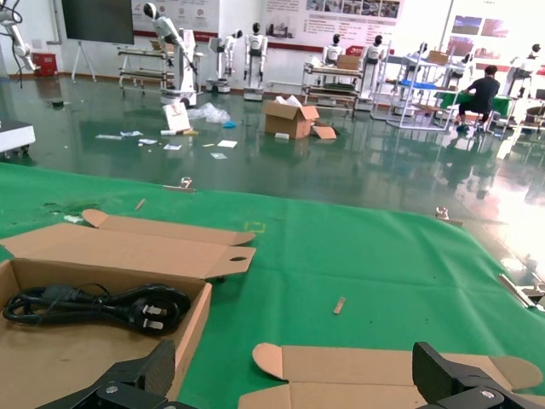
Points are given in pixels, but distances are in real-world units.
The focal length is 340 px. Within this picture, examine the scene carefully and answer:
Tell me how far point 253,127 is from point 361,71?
2318mm

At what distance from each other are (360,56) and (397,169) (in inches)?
112.33

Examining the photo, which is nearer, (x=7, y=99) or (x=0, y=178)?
(x=0, y=178)

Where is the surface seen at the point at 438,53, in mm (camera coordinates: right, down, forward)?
(2432, -2280, 4905)

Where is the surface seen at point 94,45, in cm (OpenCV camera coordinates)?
(-321.8, -287.9, 589.3)

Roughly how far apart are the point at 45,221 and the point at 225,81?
5.95 metres

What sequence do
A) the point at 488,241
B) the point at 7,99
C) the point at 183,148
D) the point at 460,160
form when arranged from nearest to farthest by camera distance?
the point at 488,241, the point at 183,148, the point at 460,160, the point at 7,99

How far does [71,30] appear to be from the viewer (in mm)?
5704

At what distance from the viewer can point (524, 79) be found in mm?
4843

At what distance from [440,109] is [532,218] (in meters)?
2.90

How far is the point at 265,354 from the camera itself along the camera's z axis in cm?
35.2

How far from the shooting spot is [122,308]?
1.193 ft

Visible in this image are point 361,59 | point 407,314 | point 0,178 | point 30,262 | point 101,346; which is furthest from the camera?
point 361,59

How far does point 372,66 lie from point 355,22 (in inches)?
29.42

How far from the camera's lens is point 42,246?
17.18 inches

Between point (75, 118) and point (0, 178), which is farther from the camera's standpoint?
point (75, 118)

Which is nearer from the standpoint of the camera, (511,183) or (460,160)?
(511,183)

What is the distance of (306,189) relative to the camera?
292.7cm

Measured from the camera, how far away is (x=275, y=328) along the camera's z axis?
397 millimetres

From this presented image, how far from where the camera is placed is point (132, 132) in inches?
151.83

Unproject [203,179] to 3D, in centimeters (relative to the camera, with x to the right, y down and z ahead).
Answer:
(-61.1, -23.6, 286.7)

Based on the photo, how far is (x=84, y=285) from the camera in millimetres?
394

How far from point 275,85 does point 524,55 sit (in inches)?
151.05
